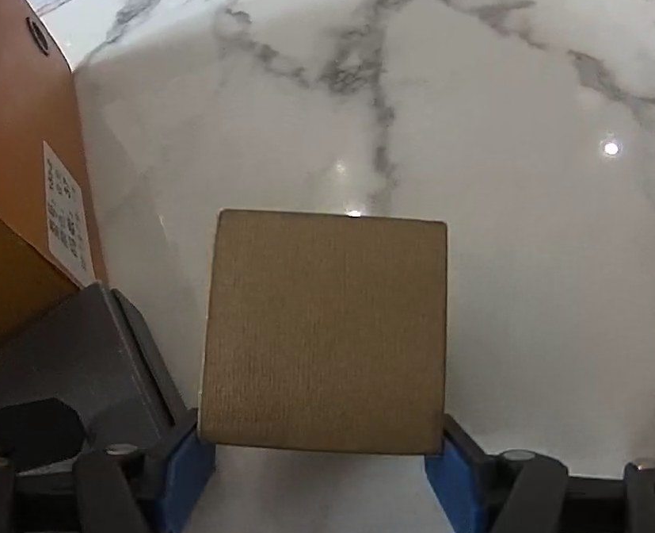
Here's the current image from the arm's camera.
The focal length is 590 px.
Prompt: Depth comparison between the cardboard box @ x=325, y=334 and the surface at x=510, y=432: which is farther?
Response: the surface at x=510, y=432

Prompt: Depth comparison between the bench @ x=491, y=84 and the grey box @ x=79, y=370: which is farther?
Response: the bench

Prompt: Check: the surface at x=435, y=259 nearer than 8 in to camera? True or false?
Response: true

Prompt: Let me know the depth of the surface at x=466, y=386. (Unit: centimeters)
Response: 17 cm

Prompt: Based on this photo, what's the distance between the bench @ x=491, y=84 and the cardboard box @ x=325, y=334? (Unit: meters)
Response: 0.16 m

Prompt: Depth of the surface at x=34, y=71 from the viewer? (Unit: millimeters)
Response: 251 mm

